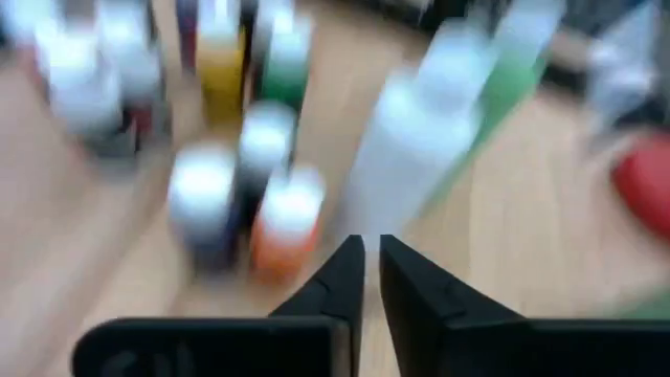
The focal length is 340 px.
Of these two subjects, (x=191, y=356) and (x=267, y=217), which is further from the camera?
(x=267, y=217)

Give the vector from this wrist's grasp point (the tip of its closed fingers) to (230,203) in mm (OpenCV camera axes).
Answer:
(-59, -13, 47)

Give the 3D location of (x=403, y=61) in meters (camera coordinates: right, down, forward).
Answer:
(0.084, -0.162, 0.424)

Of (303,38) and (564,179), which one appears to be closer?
(303,38)

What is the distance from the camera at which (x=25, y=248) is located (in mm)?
211

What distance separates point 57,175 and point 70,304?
0.323 feet

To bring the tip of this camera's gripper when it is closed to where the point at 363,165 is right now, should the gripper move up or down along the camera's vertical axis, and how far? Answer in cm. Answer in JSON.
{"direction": "up", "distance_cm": 3.2}

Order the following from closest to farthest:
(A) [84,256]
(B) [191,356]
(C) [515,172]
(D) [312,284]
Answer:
(B) [191,356] < (D) [312,284] < (A) [84,256] < (C) [515,172]

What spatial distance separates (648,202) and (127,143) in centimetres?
46.7

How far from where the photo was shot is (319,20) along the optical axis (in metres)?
0.434

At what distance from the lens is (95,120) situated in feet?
0.636

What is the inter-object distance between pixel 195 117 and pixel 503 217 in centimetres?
29.4

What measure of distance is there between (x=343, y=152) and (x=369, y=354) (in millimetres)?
172

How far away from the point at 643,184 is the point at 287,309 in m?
0.435

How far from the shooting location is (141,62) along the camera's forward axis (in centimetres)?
20.4

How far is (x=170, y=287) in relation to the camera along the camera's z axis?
0.713 feet

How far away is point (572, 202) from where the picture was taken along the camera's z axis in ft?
1.137

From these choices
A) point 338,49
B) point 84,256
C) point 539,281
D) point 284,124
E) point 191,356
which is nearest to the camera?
point 191,356

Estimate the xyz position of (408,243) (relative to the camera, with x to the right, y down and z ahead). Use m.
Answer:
(0.059, 0.043, 0.276)

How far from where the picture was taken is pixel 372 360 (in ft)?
0.720

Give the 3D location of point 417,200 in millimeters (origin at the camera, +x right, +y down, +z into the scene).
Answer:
(41, 5, 173)

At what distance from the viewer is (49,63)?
0.172 meters

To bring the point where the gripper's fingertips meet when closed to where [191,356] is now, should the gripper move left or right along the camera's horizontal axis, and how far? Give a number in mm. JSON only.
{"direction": "left", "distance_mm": 26}

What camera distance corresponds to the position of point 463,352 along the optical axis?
50 mm

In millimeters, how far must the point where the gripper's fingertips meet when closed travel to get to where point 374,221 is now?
88

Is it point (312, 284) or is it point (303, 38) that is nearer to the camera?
point (312, 284)

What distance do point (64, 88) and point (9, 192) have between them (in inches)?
4.21
